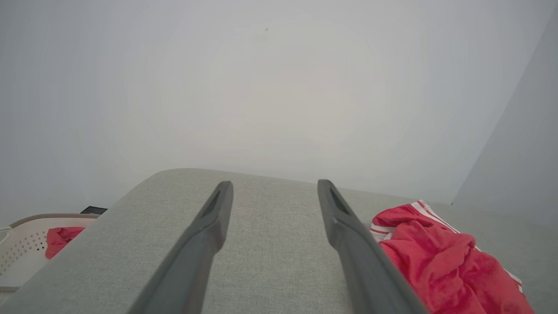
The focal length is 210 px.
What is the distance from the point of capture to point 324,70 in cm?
58.6

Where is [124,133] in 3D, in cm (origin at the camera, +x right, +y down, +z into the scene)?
(-46.3, -5.2, 64.2)

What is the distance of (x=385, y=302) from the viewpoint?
51 mm

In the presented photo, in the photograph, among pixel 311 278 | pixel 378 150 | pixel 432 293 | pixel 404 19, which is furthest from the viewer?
pixel 378 150

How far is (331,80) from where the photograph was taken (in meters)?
0.596

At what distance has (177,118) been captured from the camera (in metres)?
0.628

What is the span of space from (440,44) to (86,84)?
3.236 ft

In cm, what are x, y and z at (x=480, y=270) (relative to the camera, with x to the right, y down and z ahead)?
(21.5, 12.7, 21.2)

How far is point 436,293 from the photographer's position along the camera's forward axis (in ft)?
0.636

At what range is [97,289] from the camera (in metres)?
0.233

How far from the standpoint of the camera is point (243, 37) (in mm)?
549

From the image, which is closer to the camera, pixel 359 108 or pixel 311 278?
pixel 311 278

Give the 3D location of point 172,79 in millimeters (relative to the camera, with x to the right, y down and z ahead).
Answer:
(-286, -197, 584)

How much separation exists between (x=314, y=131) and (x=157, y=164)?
0.510 m

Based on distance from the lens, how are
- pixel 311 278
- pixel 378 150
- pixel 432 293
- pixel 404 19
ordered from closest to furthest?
1. pixel 432 293
2. pixel 311 278
3. pixel 404 19
4. pixel 378 150

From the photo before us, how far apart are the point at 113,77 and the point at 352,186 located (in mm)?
791

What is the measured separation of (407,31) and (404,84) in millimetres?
139

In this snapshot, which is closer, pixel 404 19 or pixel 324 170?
pixel 404 19

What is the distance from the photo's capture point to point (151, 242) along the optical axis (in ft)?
0.966

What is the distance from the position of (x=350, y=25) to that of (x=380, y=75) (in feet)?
0.518

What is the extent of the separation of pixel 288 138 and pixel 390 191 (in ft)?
1.341

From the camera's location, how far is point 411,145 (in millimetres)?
676
